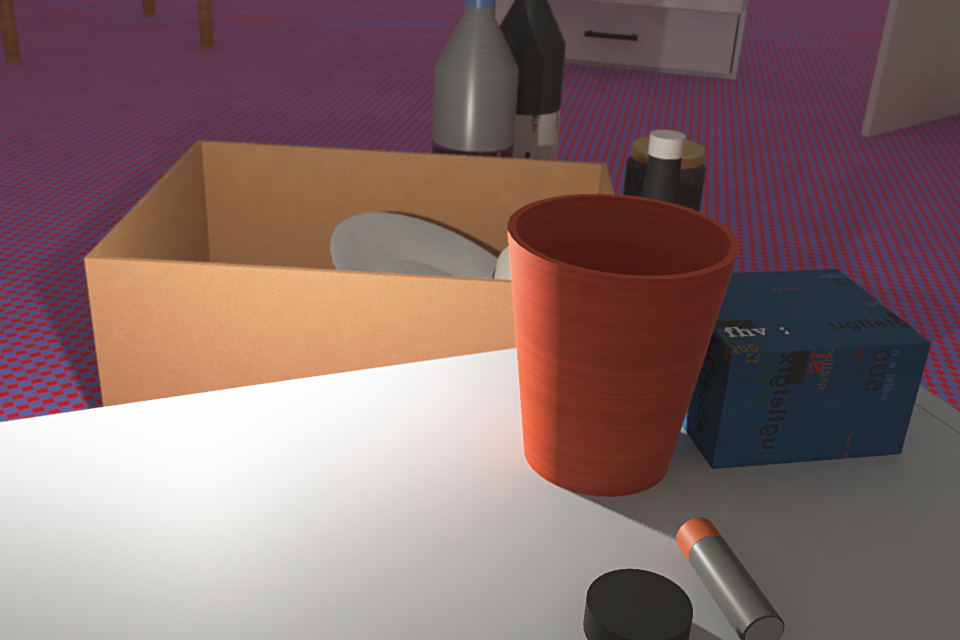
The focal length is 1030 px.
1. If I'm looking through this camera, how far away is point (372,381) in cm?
approximately 46.0 centimetres
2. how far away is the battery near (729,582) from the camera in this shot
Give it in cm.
approximately 33.0 centimetres
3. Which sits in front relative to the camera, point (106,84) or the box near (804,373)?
the box near (804,373)
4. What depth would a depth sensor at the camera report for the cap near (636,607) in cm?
approximately 32.0 centimetres
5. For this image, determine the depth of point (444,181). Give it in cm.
approximately 102.0 centimetres
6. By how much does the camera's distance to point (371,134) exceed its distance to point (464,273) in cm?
approximately 68.8 centimetres
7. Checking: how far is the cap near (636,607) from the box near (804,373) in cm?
approximately 12.9 centimetres
